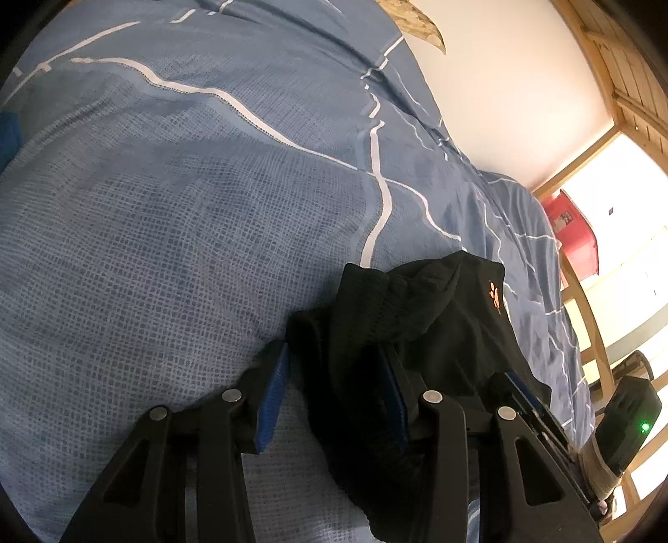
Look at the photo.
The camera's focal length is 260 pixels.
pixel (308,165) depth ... 150 millimeters
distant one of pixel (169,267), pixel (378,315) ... pixel (378,315)
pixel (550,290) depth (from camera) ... 587 millimeters
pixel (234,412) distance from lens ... 68 millimeters
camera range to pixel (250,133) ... 136 millimeters
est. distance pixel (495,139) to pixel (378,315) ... 1176 millimeters
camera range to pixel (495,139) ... 819 millimeters
